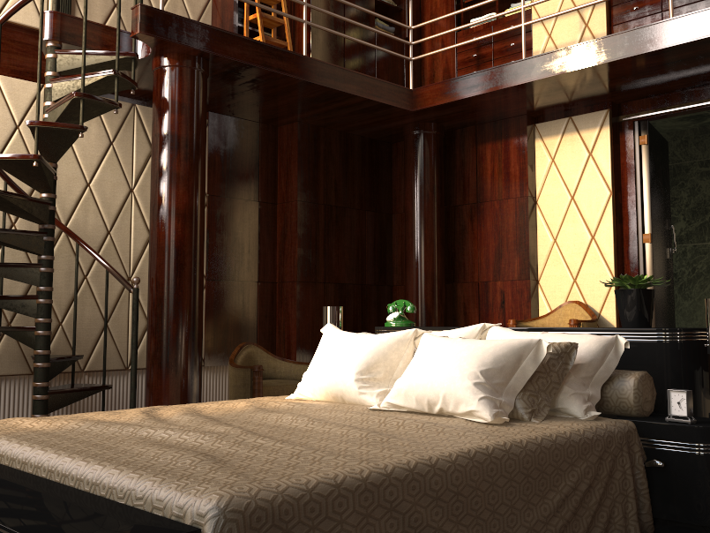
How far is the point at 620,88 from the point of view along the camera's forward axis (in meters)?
5.08

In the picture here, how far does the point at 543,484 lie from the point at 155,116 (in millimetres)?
3210

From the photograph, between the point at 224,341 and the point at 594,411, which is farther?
the point at 224,341

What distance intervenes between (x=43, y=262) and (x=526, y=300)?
128 inches

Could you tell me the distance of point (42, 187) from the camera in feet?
13.6

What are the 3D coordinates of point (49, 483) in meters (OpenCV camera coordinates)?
(-0.69, 0.49, 1.78)

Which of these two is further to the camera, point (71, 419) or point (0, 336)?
point (0, 336)

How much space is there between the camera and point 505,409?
2409 millimetres

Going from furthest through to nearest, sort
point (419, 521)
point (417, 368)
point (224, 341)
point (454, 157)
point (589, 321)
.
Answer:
point (454, 157), point (224, 341), point (589, 321), point (417, 368), point (419, 521)

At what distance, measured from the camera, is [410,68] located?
573 centimetres

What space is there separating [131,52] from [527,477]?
10.8ft

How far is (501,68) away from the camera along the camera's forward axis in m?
5.10

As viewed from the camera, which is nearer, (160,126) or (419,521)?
(419,521)

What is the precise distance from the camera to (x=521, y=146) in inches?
226

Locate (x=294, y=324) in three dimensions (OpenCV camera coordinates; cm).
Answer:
(-45, 43, 584)

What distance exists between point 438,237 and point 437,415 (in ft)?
11.4

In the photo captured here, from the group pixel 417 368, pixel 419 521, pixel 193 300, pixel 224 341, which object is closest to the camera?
pixel 419 521

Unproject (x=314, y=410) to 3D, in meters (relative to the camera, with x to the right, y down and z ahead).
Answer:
(-0.14, 0.48, 2.63)

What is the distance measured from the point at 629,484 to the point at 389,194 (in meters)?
4.45

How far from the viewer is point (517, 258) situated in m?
5.71

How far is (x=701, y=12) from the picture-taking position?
4.18 meters

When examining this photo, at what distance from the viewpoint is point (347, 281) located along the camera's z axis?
6.22 metres

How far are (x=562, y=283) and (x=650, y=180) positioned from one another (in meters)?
0.93
